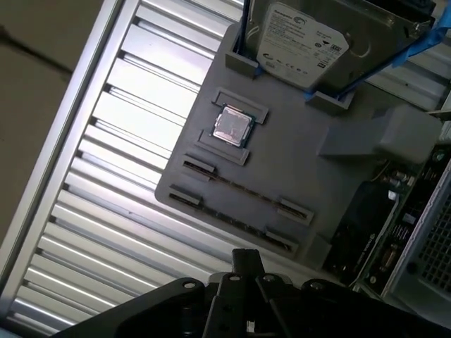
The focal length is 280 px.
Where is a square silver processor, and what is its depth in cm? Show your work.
Pixel: (232, 126)
Edges: (216, 118), (249, 133)
Size in the image = √((249 - 216)² + (133 - 118)²) = 36 px
Real size ≈ 3.7 cm
Depth = focal length · real size / size in the image = 280 · 3.7 / 36 = 28.8 cm
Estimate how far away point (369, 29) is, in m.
0.160
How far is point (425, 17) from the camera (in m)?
0.145
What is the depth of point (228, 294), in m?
0.100
